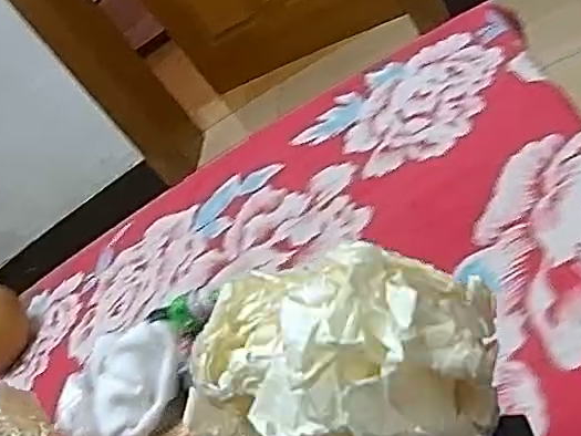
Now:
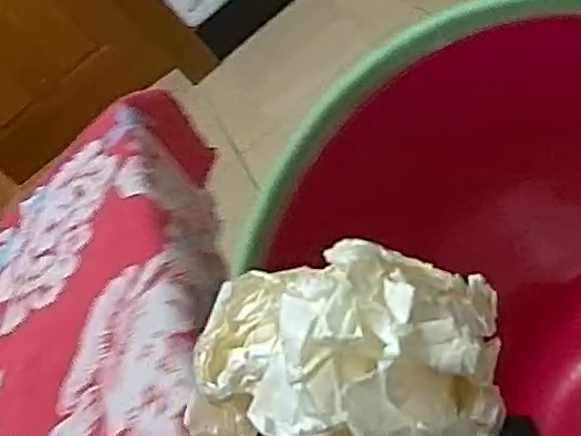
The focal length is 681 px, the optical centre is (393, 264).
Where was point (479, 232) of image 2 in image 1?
out of view
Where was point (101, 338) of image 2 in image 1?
[523, 187]
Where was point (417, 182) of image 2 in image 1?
out of view
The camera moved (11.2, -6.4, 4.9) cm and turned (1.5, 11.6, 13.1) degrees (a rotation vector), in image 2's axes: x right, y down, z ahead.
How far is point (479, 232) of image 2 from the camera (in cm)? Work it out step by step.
Same point in image 1: out of view, so can't triangulate
Depth ~ 37.1 cm
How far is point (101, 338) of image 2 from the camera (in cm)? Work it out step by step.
Same point in image 1: (523, 187)
Lens distortion: too large to triangulate
Depth ~ 26.9 cm
